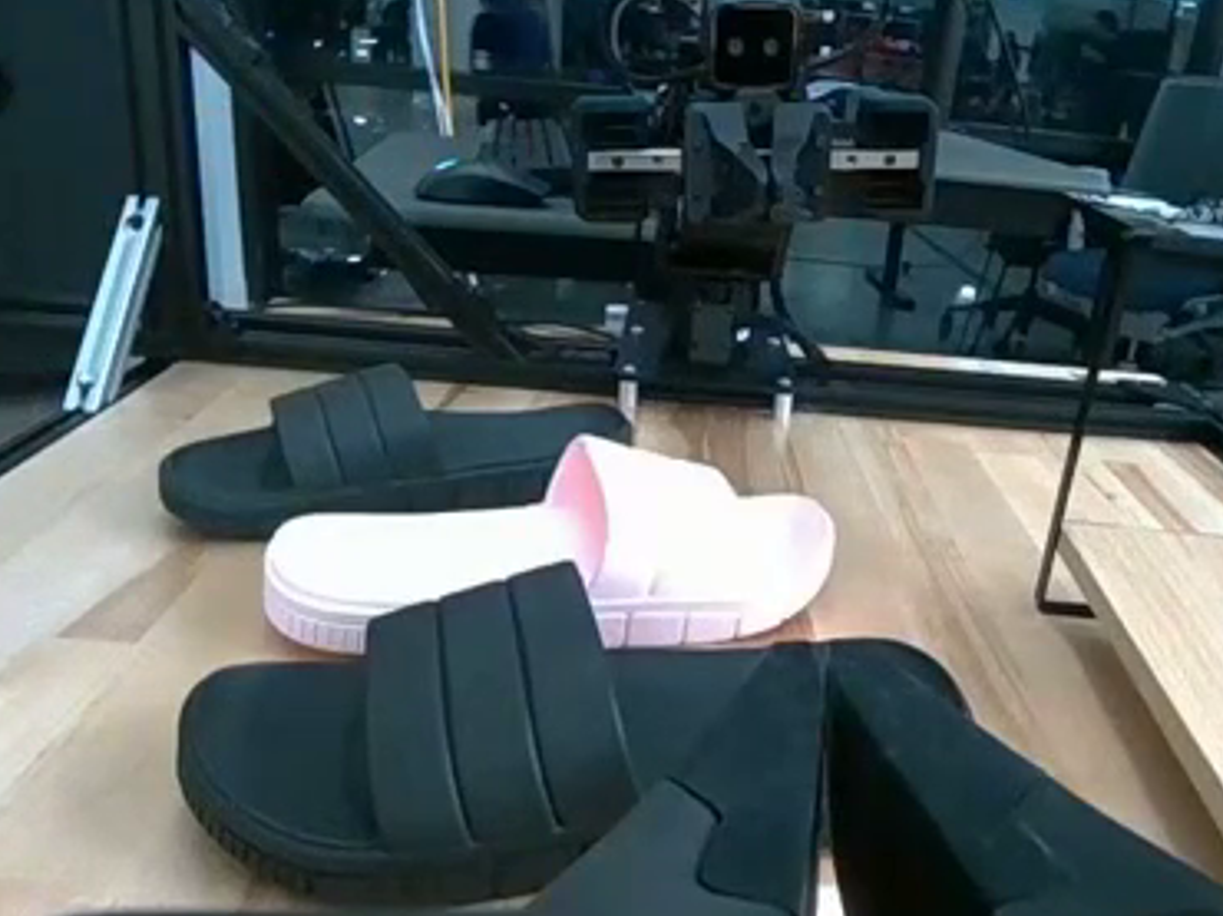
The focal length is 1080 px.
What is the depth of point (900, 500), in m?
0.63
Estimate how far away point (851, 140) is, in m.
0.56
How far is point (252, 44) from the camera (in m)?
0.69
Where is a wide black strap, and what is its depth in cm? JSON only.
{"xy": [355, 428], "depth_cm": 51.8}
